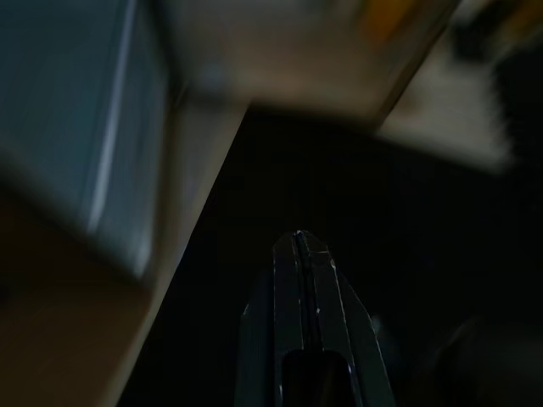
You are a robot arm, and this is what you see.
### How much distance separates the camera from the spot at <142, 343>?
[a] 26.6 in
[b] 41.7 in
a

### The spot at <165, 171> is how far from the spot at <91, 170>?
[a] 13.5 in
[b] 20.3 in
a

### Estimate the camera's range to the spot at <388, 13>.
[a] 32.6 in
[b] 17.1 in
a

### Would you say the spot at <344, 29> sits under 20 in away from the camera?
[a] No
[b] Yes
a

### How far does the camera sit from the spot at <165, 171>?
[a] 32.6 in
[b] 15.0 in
a

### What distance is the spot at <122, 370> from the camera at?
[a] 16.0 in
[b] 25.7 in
b

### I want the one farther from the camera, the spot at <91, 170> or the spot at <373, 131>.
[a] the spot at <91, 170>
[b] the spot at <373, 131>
b

